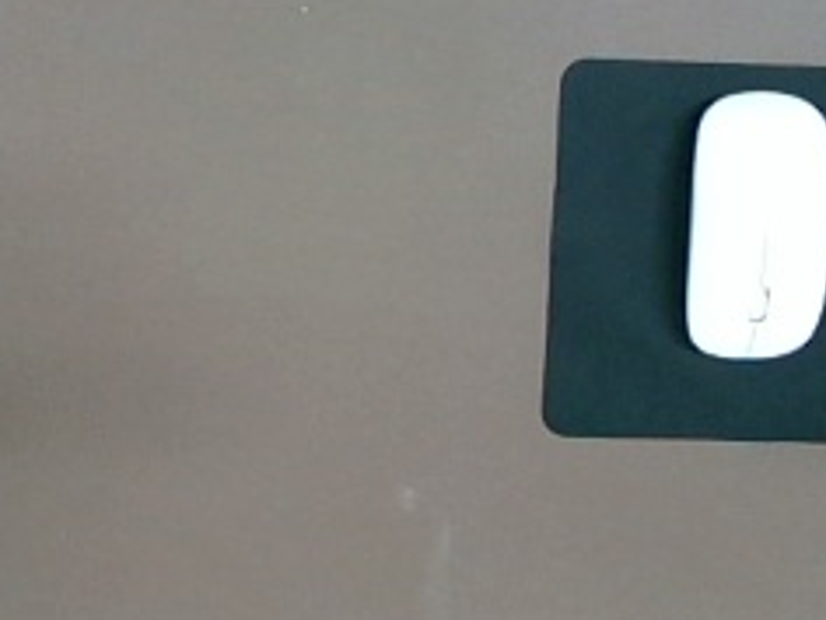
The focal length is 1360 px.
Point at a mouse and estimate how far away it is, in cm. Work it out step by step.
Pixel: (764, 176)
Edges: (761, 92), (761, 359)
Size in pixels = 359 − 92 = 267 px
Physical size ≈ 11.1 cm
Depth = focal length × physical size ÷ size in pixels = 1360 × 11.1 ÷ 267 = 56.5 cm
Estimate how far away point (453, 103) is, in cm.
56.2
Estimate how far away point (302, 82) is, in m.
0.560
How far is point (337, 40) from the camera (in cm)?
55.8
